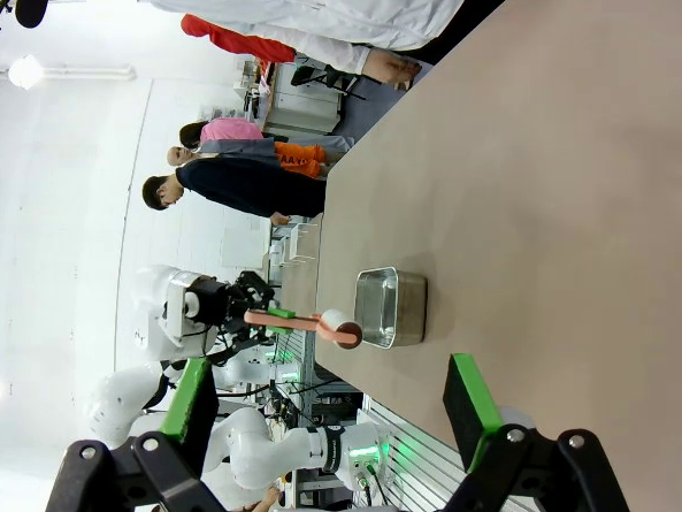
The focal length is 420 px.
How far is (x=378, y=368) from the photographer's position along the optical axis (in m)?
0.781

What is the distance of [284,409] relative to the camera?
2.256 meters

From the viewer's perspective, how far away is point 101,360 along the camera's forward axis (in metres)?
4.297

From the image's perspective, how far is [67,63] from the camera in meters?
4.377

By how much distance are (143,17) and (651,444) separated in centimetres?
519.8

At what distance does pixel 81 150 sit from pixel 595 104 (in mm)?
5580

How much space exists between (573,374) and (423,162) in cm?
44.1

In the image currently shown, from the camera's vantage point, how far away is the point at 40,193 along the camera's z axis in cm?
425.4

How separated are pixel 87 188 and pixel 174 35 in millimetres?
2134

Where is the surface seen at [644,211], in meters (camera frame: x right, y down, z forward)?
(0.252, -0.038, 0.282)

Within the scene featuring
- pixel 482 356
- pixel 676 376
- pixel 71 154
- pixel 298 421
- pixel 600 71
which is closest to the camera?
pixel 676 376

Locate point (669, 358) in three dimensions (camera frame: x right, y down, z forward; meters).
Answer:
(0.252, 0.077, 0.243)

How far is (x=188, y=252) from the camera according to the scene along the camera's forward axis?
188.63 inches

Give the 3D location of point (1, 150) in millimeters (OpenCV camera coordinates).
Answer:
(-4472, -1414, 4088)

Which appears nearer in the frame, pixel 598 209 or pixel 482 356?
pixel 598 209

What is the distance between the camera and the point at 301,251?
2235mm

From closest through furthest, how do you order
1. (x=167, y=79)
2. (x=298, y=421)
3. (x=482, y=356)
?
(x=482, y=356), (x=298, y=421), (x=167, y=79)

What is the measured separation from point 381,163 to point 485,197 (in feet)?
1.276

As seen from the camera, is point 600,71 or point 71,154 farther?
point 71,154

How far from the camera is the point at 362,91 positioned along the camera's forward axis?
427.6 cm

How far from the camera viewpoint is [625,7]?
0.282 m

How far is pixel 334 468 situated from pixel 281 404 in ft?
4.519

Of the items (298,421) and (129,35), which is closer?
(298,421)
